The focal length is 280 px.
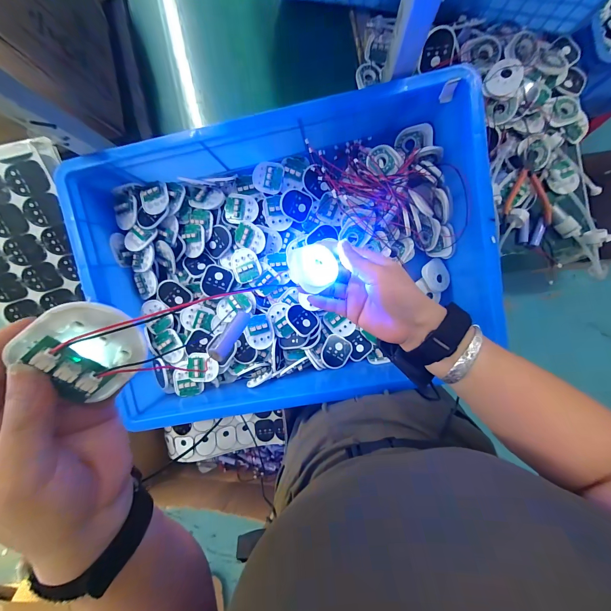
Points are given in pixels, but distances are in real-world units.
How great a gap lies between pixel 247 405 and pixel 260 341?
0.12 metres

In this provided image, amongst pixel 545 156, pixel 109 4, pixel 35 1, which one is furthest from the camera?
pixel 109 4

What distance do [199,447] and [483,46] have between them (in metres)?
0.93

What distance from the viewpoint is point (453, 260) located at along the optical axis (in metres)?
0.48

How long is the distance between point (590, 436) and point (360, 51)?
64.0cm

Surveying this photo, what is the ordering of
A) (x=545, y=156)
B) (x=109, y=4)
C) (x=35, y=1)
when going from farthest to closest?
(x=109, y=4)
(x=545, y=156)
(x=35, y=1)

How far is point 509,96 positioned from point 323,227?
339 mm

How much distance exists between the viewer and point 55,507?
0.13 metres

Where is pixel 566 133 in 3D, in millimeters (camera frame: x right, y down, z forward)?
(444, -292, 481)

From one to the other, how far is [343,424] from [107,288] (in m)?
0.41

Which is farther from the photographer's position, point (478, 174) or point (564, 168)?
point (564, 168)

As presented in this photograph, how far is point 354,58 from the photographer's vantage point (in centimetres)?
51.1

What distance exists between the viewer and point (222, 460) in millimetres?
732

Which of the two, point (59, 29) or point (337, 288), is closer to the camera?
point (337, 288)

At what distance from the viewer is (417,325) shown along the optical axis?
0.26 meters

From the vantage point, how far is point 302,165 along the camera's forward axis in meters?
0.48

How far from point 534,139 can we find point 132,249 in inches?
27.02

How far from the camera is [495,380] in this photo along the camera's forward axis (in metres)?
0.27

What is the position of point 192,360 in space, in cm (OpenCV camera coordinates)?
(-19.4, 9.5, 48.7)

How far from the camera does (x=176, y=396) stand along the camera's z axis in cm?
50.7

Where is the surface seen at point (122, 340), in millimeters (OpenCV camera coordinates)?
(-92, 18, 143)

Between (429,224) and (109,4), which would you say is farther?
(109,4)

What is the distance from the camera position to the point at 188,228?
50.0 centimetres
